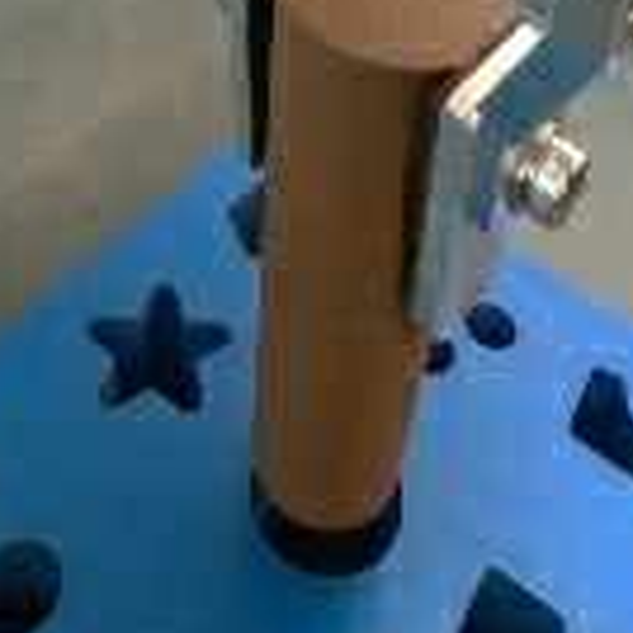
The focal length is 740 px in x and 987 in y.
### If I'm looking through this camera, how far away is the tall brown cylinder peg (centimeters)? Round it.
13 cm

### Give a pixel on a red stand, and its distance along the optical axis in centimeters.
I don't see the red stand anywhere in the frame.

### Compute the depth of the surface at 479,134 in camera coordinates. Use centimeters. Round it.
11 cm

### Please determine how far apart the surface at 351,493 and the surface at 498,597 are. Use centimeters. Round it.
6 cm

